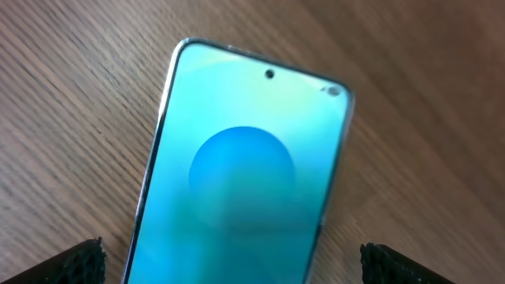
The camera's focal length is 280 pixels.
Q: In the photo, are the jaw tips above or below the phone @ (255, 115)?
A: below
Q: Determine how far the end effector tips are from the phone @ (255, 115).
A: approximately 5.2 centimetres
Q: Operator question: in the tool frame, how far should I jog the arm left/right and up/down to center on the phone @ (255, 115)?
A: 0.7 centimetres right, 3.8 centimetres up
